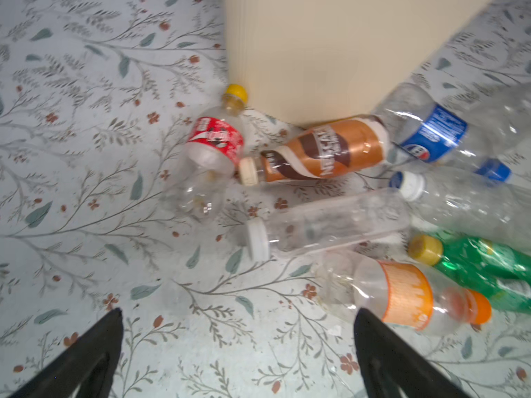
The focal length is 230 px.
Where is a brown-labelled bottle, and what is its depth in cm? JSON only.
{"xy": [329, 149], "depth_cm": 24.7}
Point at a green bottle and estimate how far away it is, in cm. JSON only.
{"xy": [510, 274], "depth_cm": 24.7}
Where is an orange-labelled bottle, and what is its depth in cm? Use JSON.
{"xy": [404, 294], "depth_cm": 20.7}
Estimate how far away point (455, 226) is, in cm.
25.8
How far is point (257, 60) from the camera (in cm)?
24.8
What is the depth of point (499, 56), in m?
0.378
